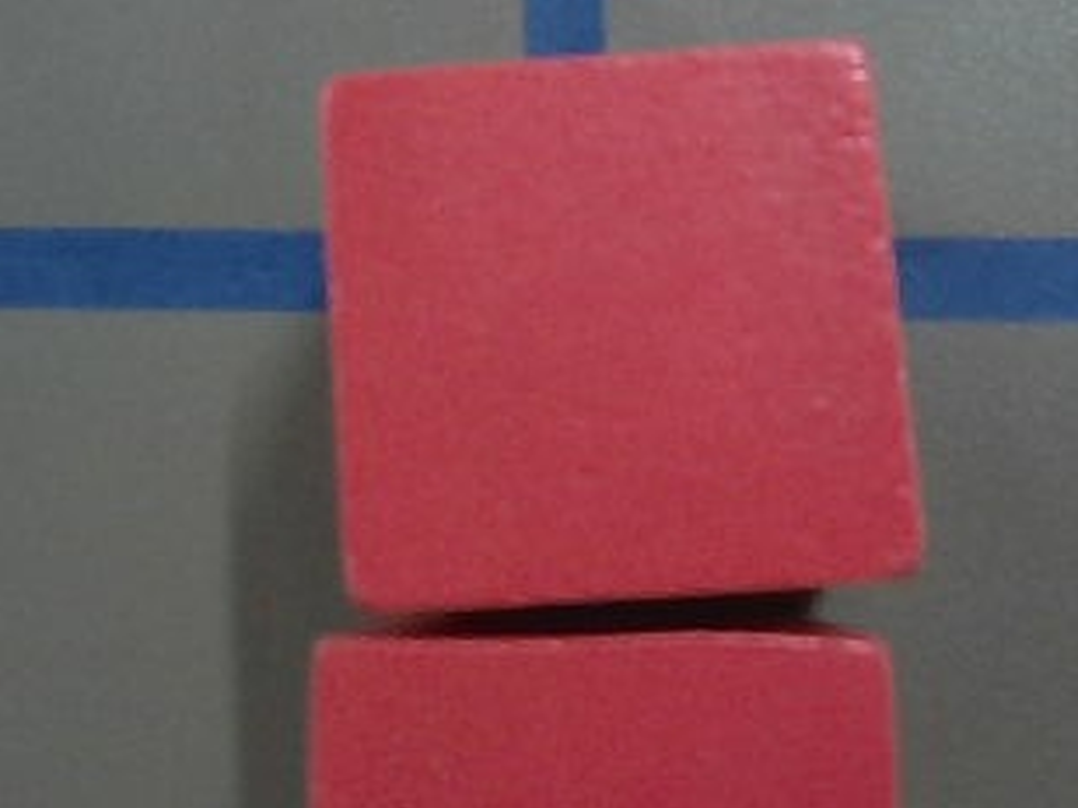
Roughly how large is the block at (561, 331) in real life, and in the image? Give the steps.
Real size ≈ 5.1 cm
Endpoints: (334, 347), (896, 309)
Size in pixels = √((896 - 334)² + (347 - 309)²) = 563 px
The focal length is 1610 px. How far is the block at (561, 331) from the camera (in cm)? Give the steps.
Distance from the camera = focal length · real size / size in pixels = 1610 · 5.1 / 563 = 14.6 cm
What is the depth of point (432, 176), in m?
0.150
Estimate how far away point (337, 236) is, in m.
0.150
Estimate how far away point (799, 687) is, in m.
0.140
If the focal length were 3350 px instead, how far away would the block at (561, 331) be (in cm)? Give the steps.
Distance from the camera = focal length · real size / size in pixels = 3350 · 5.1 / 563 = 30.3 cm
